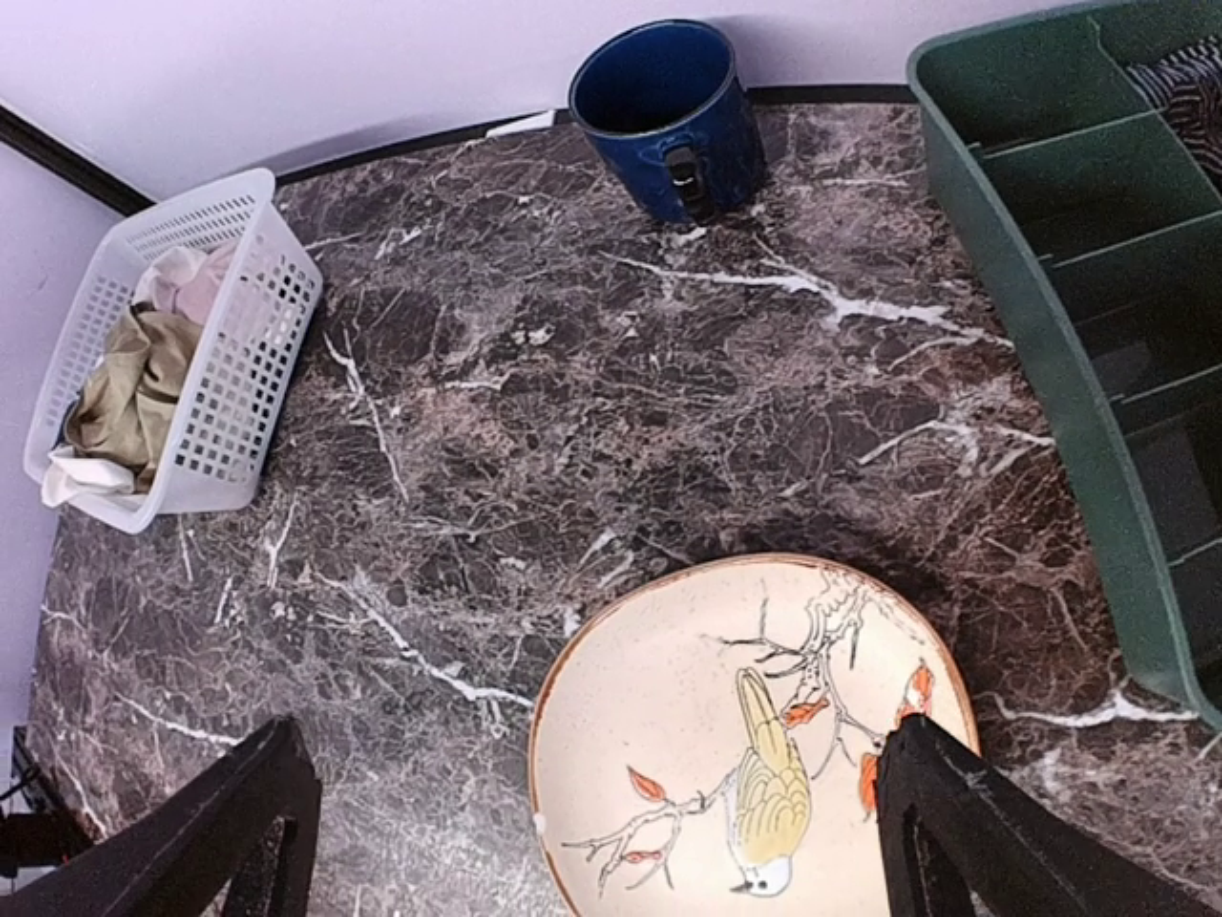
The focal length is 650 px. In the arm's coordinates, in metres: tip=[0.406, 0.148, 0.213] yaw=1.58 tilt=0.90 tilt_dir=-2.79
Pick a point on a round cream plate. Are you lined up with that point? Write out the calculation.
Round cream plate: pixel (715, 717)
Spot straight below the gripper: (770, 732)
Offset right in the picture ≈ -0.025 m
Offset up in the picture ≈ 0.008 m
Picture right, in the arm's axes = (cos(yaw), sin(yaw)) = (cos(1.58), sin(1.58)) = (-0.009, 1.000)
Picture up, in the arm's axes = (-sin(yaw), cos(yaw)) = (-1.000, -0.009)
Move = offset right × picture right + offset up × picture up = -0.025 × (-0.009, 1.000) + 0.008 × (-1.000, -0.009) = (-0.008, -0.025) m
Goal = tip + move = (0.406, 0.148) + (-0.008, -0.025) = (0.398, 0.123) m
Distance to move = √((-0.008)² + (-0.025)²) = 0.026 m
Lined up (within 0.02 m)? 0.026 ≥ 0.02, so no
